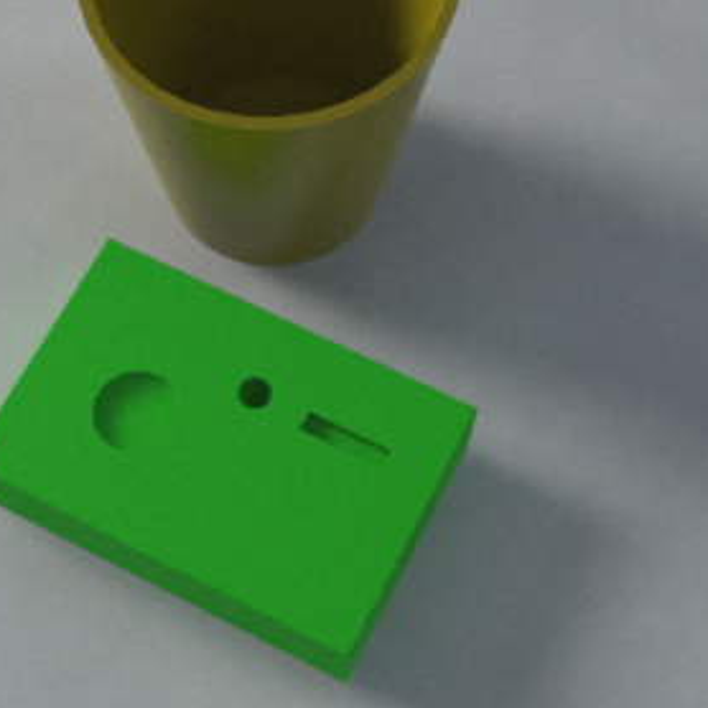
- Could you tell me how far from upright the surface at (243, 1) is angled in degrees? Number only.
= 9
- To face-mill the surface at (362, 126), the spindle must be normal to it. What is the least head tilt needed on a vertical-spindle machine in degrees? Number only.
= 81
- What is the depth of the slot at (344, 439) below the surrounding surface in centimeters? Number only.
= 0.3
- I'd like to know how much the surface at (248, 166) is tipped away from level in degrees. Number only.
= 81
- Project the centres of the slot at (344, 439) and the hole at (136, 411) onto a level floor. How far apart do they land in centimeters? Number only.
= 4.7
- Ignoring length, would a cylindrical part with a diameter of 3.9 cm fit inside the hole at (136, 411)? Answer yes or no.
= No
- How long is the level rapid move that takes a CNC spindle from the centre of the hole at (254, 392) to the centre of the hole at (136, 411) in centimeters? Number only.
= 2.7
